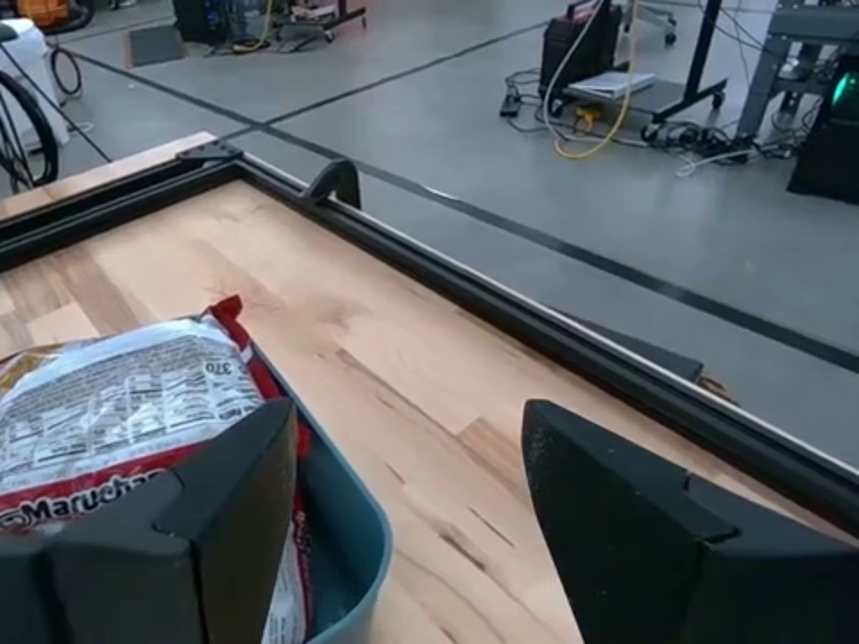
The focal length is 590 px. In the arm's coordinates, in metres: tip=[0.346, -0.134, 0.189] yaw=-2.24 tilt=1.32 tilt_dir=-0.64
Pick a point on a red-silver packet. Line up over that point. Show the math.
Red-silver packet: pixel (108, 421)
Going straight down, the gripper lands: below the picture
Offset right in the picture ≈ -0.126 m
Offset up in the picture ≈ 0.096 m
Picture right, in the arm's axes = (cos(yaw), sin(yaw)) = (cos(-2.24), sin(-2.24)) = (-0.620, -0.784)
Picture up, in the arm's axes = (-sin(yaw), cos(yaw)) = (0.784, -0.620)
Move = offset right × picture right + offset up × picture up = -0.126 × (-0.620, -0.784) + 0.096 × (0.784, -0.620) = (0.153, 0.039) m
Target = tip + move = (0.346, -0.134) + (0.153, 0.039) = (0.499, -0.095) m
Length of the move = √(0.153² + 0.039²) = 0.158 m
Lined up already (within 0.02 m)? 0.158 ≥ 0.02, so no
